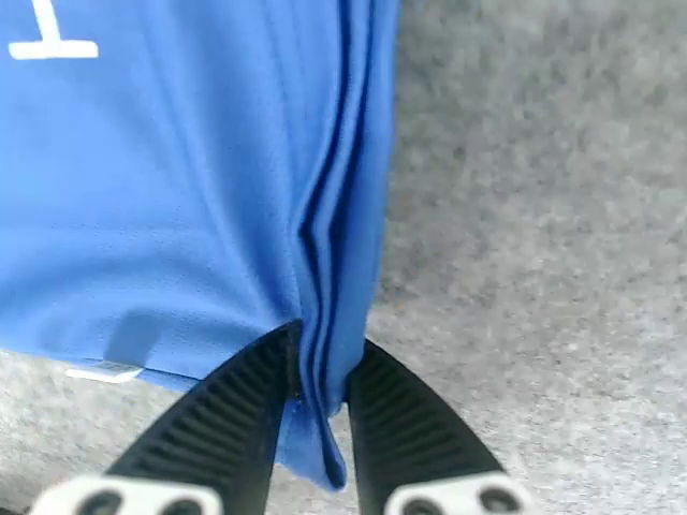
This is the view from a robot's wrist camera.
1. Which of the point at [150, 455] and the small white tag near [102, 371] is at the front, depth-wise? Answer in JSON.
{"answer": "point at [150, 455]"}
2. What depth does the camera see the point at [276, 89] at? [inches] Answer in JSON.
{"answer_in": 4.5}
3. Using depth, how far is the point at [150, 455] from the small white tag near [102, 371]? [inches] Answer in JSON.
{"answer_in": 4.8}
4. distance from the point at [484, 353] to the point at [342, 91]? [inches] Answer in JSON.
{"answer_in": 3.9}
